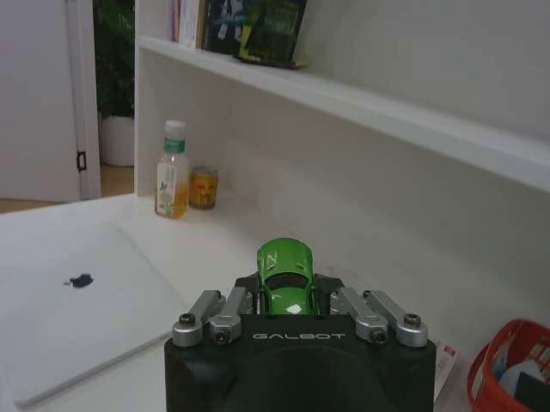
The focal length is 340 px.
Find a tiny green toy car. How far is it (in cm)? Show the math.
Pixel: (285, 259)
Opposite edges: (259, 279), (313, 275)
Apparent span = √((313 − 259)² + (279 − 275)²) = 54 px
Actual span ≈ 3.3 cm
Distance = focal length × actual span / apparent span = 340 × 3.3 / 54 = 20.8 cm
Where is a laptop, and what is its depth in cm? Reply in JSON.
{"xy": [84, 300], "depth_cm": 45.4}
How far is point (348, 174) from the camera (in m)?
0.59
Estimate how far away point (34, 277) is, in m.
0.48
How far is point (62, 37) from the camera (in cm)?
154.7
